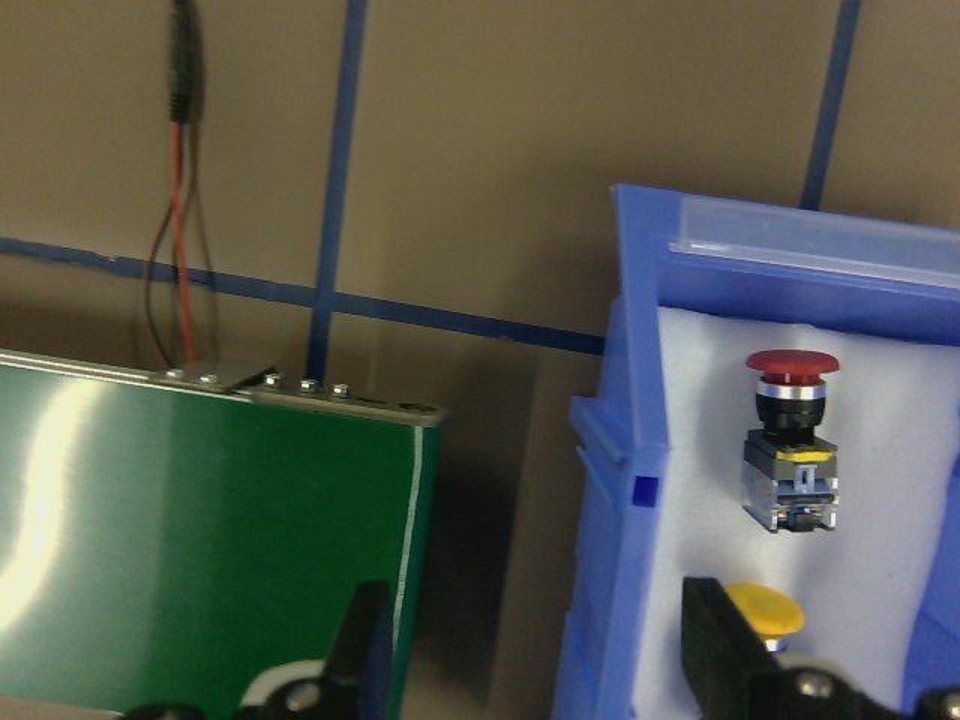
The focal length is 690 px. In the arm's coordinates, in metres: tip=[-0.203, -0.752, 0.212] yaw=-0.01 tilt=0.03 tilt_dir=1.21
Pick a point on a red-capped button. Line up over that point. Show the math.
Red-capped button: at (782, 366)
Going straight down, the gripper lands at: (504, 447)
Gap right in the picture ≈ 0.126 m
Gap up in the picture ≈ 0.044 m
Picture right, in the arm's axes = (cos(yaw), sin(yaw)) = (cos(-0.01), sin(-0.01)) = (1.000, -0.010)
Picture up, in the arm's axes = (-sin(yaw), cos(yaw)) = (0.010, 1.000)
Move = gap right * picture right + gap up * picture up = 0.126 * (1.000, -0.010) + 0.044 * (0.010, 1.000) = (0.126, 0.043) m
Target = tip + move = (-0.203, -0.752) + (0.126, 0.043) = (-0.077, -0.709) m
Length of the move = sqrt(0.126^2 + 0.043^2) = 0.133 m
Lined up already (within 0.02 m)? 0.133 >= 0.02, so no
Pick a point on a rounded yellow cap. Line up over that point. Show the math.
Rounded yellow cap: at (771, 614)
Going straight down, the gripper lands at: (504, 447)
Gap right in the picture ≈ 0.125 m
Gap up in the picture ≈ -0.074 m
Picture right, in the arm's axes = (cos(yaw), sin(yaw)) = (cos(-0.01), sin(-0.01)) = (1.000, -0.010)
Picture up, in the arm's axes = (-sin(yaw), cos(yaw)) = (0.010, 1.000)
Move = gap right * picture right + gap up * picture up = 0.125 * (1.000, -0.010) + (-0.074) * (0.010, 1.000) = (0.124, -0.075) m
Target = tip + move = (-0.203, -0.752) + (0.124, -0.075) = (-0.079, -0.827) m
Length of the move = sqrt(0.124^2 + (-0.075)^2) = 0.145 m
Lined up already (within 0.02 m)? 0.145 >= 0.02, so no
